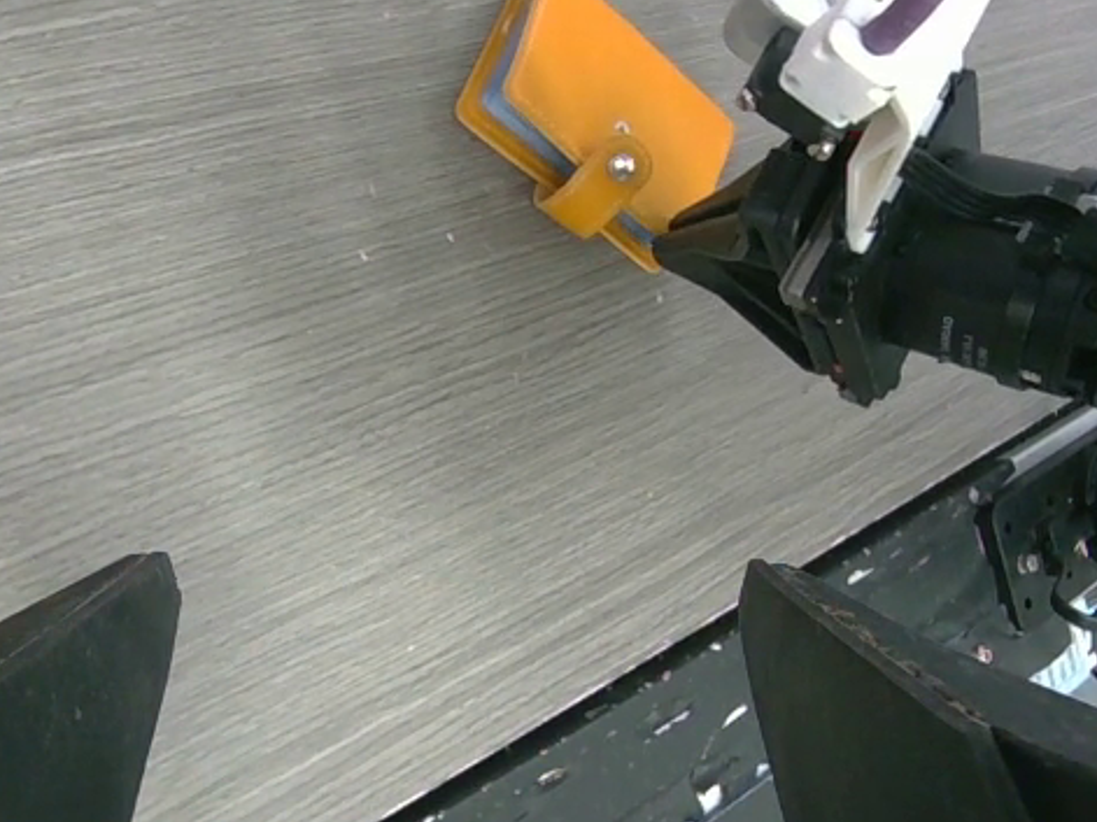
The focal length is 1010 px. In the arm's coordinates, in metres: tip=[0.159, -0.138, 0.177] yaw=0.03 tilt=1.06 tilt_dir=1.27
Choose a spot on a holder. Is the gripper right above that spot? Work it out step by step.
Holder: at (604, 108)
Spot straight below the gripper: (167, 560)
Gap right in the picture ≈ 0.142 m
Gap up in the picture ≈ 0.158 m
Picture right, in the arm's axes = (cos(yaw), sin(yaw)) = (cos(0.03), sin(0.03)) = (1.000, 0.030)
Picture up, in the arm's axes = (-sin(yaw), cos(yaw)) = (-0.030, 1.000)
Move = gap right * picture right + gap up * picture up = 0.142 * (1.000, 0.030) + 0.158 * (-0.030, 1.000) = (0.137, 0.162) m
Goal = tip + move = (0.159, -0.138) + (0.137, 0.162) = (0.296, 0.024) m
Length of the move = sqrt(0.137^2 + 0.162^2) = 0.212 m
Lined up (within 0.02 m)? 0.212 >= 0.02, so no
